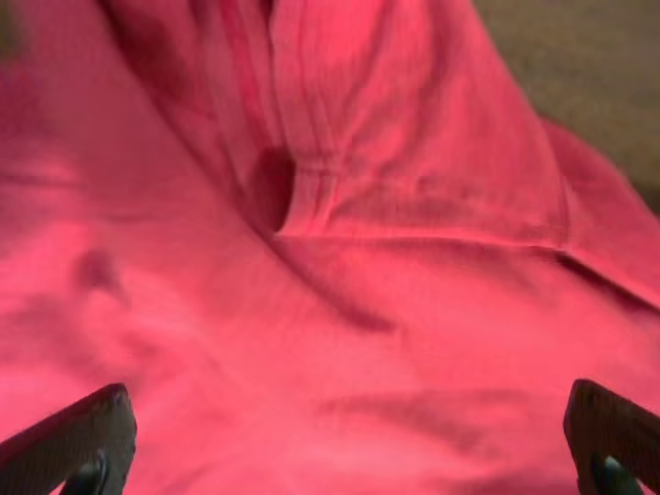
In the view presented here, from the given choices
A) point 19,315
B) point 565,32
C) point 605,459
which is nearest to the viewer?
point 605,459

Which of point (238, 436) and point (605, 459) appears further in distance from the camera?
point (238, 436)

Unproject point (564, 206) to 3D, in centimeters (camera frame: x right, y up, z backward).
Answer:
(8.9, 1.5, -16.5)

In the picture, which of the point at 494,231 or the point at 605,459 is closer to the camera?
the point at 605,459

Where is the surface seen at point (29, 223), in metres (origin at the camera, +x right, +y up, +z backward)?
(-0.090, 0.007, -0.138)

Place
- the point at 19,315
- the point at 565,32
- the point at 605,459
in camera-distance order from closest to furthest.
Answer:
the point at 605,459 → the point at 19,315 → the point at 565,32

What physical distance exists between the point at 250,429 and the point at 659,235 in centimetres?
17.4

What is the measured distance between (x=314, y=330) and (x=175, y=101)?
0.087 meters

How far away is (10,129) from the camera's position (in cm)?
13.5

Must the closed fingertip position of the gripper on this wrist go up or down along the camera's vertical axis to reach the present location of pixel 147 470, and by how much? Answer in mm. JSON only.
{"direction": "down", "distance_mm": 42}

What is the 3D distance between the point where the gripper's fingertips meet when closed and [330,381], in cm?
6.7

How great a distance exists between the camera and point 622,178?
17.2cm

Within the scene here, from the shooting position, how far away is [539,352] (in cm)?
17.4

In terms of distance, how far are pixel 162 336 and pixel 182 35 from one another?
0.314ft

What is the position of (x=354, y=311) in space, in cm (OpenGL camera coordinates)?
(0.9, -2.3, -15.8)

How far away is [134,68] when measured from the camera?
13.9cm

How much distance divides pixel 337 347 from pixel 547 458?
0.367 ft

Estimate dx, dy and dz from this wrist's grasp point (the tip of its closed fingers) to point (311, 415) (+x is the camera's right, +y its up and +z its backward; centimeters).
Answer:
(-1.1, -2.7, -6.7)

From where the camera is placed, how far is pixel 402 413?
17.0cm

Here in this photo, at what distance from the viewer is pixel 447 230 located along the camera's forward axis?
6.25 inches

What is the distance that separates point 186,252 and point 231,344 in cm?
3.4

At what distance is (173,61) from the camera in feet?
0.463

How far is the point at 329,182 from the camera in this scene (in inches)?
5.93

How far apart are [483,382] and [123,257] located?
0.140m

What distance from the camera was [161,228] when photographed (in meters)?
0.141

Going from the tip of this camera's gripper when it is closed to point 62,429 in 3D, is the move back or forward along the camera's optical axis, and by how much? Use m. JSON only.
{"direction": "back", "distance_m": 0.020}
